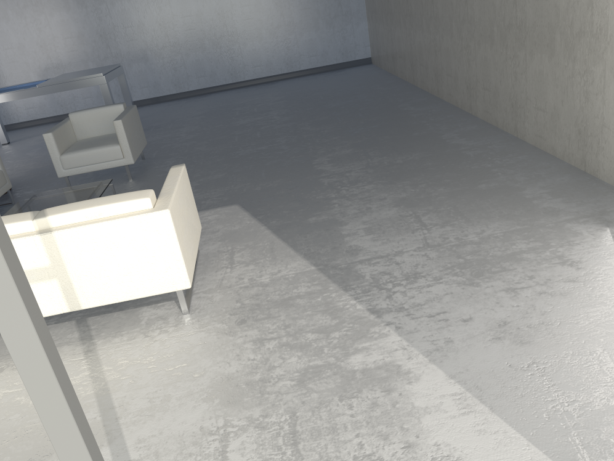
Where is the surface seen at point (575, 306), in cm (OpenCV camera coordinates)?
(117, 33, 237)

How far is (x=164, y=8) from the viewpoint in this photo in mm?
9074

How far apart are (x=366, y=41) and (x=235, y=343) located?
8.20 m

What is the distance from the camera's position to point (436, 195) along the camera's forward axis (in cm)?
377

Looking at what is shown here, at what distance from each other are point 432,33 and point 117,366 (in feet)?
17.2

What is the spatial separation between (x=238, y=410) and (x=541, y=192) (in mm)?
2448

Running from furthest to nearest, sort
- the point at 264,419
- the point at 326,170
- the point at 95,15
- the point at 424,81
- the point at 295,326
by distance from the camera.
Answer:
the point at 95,15, the point at 424,81, the point at 326,170, the point at 295,326, the point at 264,419

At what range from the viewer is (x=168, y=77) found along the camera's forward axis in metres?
9.51

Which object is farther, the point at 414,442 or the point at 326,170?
the point at 326,170

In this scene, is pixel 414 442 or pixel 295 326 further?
pixel 295 326

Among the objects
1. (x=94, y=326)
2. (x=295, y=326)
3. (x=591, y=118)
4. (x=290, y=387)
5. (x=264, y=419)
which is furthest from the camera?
(x=591, y=118)

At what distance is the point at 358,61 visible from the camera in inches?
384

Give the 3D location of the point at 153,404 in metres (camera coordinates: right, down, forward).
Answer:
(-0.63, 0.71, 2.24)

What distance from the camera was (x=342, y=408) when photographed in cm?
204

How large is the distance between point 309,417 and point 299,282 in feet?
3.36

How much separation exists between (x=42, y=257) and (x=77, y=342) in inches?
18.8

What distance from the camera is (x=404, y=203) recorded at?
3.72 m

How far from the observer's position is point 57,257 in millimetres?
2633

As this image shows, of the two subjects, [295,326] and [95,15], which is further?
[95,15]

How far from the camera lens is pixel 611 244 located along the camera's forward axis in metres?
2.80

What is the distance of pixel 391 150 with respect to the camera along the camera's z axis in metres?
4.88

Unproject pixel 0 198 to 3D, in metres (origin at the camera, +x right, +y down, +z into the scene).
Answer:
(-3.12, -0.33, 5.57)

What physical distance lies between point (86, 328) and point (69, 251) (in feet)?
1.63
